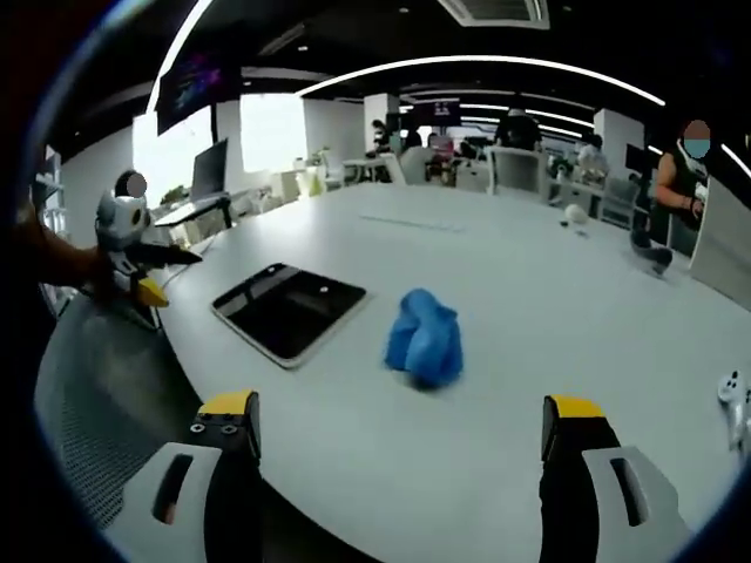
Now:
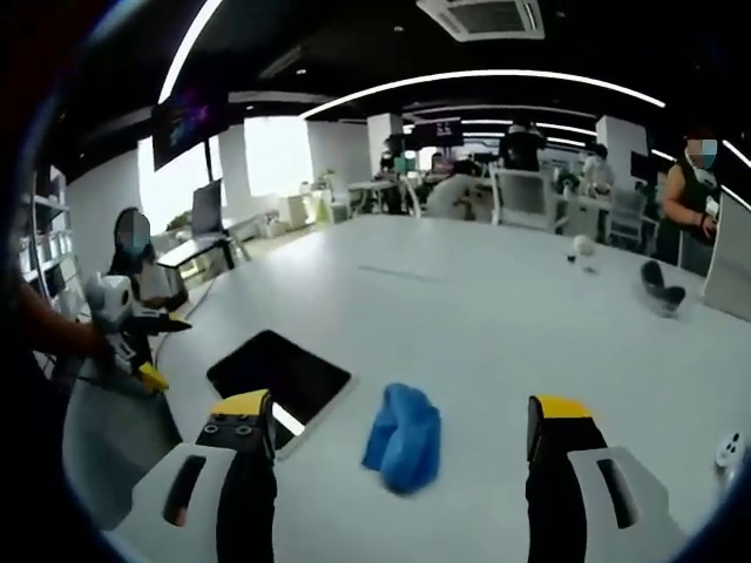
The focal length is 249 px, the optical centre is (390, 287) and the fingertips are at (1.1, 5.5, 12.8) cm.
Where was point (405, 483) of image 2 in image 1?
[434, 374]
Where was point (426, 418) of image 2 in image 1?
[448, 318]
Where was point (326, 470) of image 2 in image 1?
[345, 374]
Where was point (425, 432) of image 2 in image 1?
[448, 329]
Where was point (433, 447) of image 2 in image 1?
[455, 348]
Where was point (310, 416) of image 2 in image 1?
[325, 327]
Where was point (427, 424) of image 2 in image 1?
[449, 322]
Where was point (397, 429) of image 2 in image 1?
[419, 328]
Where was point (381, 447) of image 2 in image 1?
[404, 346]
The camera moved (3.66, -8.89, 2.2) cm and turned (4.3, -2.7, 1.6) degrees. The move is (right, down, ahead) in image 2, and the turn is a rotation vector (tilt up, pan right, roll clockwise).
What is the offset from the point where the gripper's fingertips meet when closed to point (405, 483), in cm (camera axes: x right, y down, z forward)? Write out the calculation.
Match in image 1: (434, 374)
Lens distortion: too large to triangulate
Depth: about 17.7 cm
Right of the camera: about 1.4 cm
Down from the camera: about 18.2 cm
Offset = (right, down, depth) - fingertips = (1.4, 18.2, 17.7) - (1.1, 5.5, 12.8) = (0.3, 12.7, 4.9) cm
Between the fingers? no
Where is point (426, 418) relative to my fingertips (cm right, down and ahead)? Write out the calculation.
Match in image 1: (448, 318)
Lens distortion: too large to triangulate
Depth: about 23.6 cm
Right of the camera: about 3.8 cm
Down from the camera: about 13.9 cm
Offset = (right, down, depth) - fingertips = (3.8, 13.9, 23.6) - (1.1, 5.5, 12.8) = (2.7, 8.4, 10.8) cm
Between the fingers? no
